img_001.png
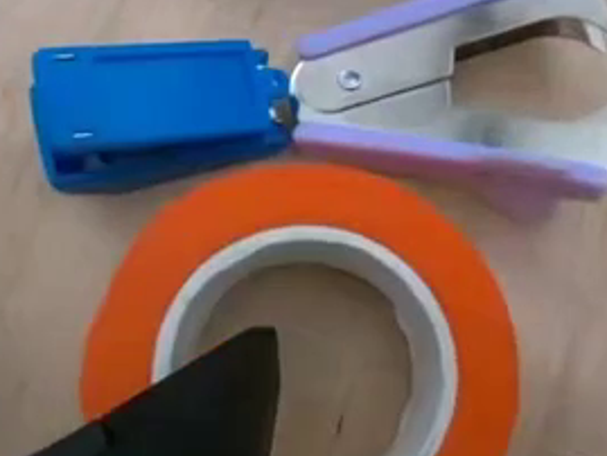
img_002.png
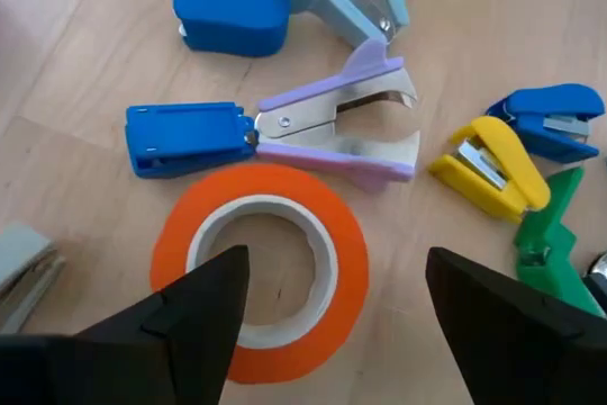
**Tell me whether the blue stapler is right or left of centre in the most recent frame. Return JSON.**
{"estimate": "left"}

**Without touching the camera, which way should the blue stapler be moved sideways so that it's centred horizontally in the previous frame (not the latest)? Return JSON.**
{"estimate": "right"}

